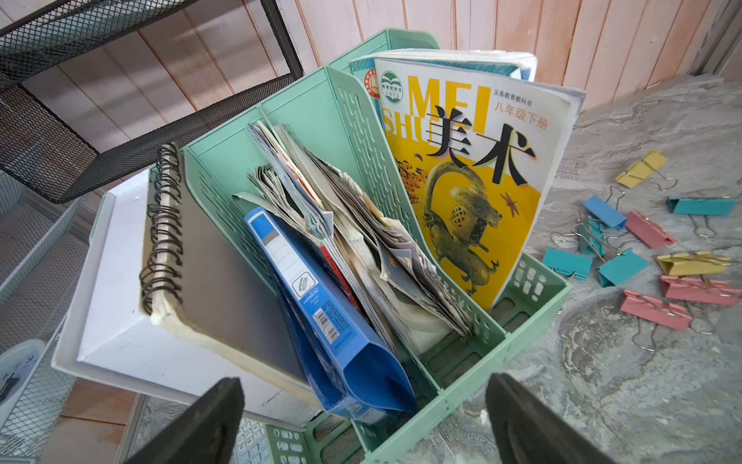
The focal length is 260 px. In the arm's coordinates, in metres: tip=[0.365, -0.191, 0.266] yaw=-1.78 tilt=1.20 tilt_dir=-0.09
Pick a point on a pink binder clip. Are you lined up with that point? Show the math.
Pink binder clip: pixel (642, 227)
Spot straight below the gripper: (430, 445)
Error right in the image ~ 0.306 m
Error up in the image ~ 0.205 m
Image right, in the arm's axes = (cos(yaw), sin(yaw)) = (cos(-1.78), sin(-1.78)) = (-0.208, -0.978)
Image up, in the arm's axes = (-sin(yaw), cos(yaw)) = (0.978, -0.208)
Move = error right * image right + error up * image up = 0.306 * (-0.208, -0.978) + 0.205 * (0.978, -0.208) = (0.137, -0.342) m
Goal = tip + move = (0.365, -0.191) + (0.137, -0.342) = (0.502, -0.533) m
Length of the move = sqrt(0.137**2 + (-0.342)**2) = 0.368 m
Lined up (within 0.02 m)? 0.368 >= 0.02, so no
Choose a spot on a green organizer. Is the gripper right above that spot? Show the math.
Green organizer: pixel (325, 107)
Spot straight below the gripper: (430, 445)
Error right in the image ~ -0.050 m
Error up in the image ~ 0.269 m
Image right, in the arm's axes = (cos(yaw), sin(yaw)) = (cos(-1.78), sin(-1.78)) = (-0.208, -0.978)
Image up, in the arm's axes = (-sin(yaw), cos(yaw)) = (0.978, -0.208)
Move = error right * image right + error up * image up = -0.050 * (-0.208, -0.978) + 0.269 * (0.978, -0.208) = (0.273, -0.007) m
Goal = tip + move = (0.365, -0.191) + (0.273, -0.007) = (0.638, -0.198) m
Length of the move = sqrt(0.273**2 + (-0.007)**2) = 0.273 m
Lined up (within 0.02 m)? 0.273 >= 0.02, so no
